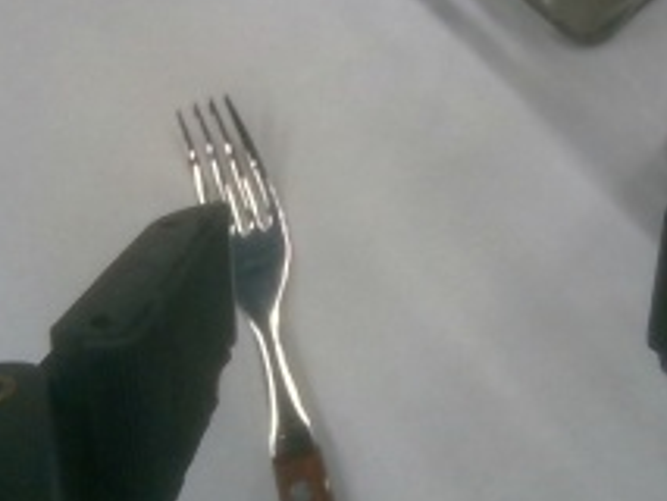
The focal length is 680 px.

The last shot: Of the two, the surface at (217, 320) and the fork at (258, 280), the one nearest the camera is the surface at (217, 320).
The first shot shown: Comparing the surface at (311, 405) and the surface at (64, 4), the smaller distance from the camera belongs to the surface at (311, 405).
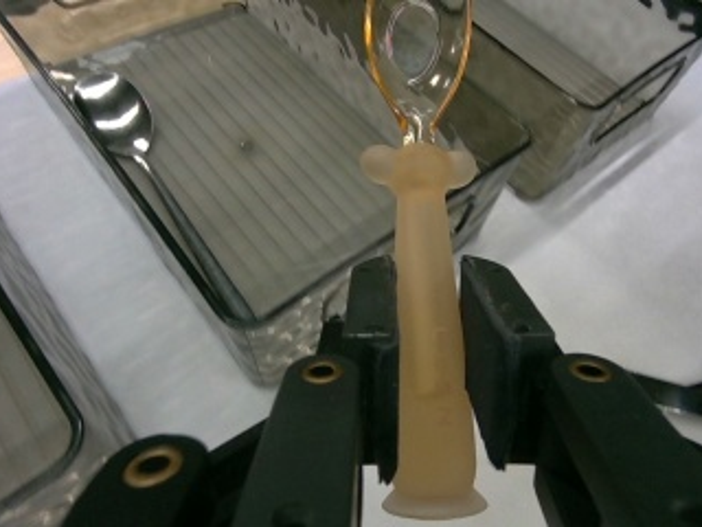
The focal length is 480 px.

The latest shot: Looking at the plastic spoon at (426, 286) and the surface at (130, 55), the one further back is the surface at (130, 55).
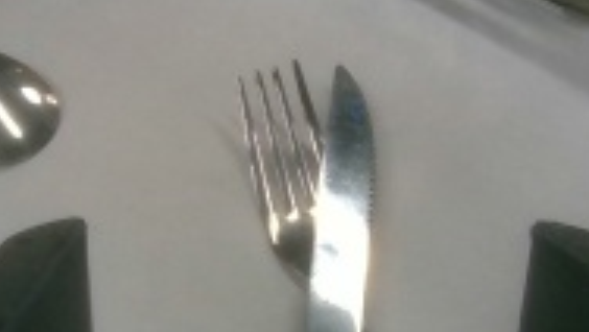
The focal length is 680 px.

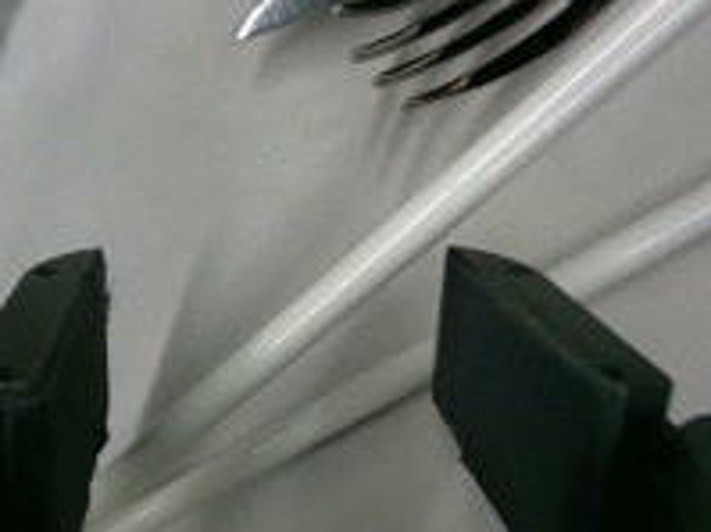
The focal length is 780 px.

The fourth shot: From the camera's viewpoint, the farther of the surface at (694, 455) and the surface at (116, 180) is the surface at (116, 180).
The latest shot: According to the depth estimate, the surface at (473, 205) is 111 mm from the camera.
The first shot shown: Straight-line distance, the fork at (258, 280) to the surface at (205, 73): 74 mm.
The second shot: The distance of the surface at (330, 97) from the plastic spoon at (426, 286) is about 253 mm.
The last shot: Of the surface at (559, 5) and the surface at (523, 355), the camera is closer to the surface at (523, 355).
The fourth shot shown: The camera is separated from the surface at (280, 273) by 122 mm.
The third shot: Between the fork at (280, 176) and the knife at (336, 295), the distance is 44 mm.
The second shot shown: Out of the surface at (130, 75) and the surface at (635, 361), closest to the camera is the surface at (635, 361).
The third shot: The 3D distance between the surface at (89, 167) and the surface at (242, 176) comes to 47 mm.
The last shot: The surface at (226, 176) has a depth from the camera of 126 mm.
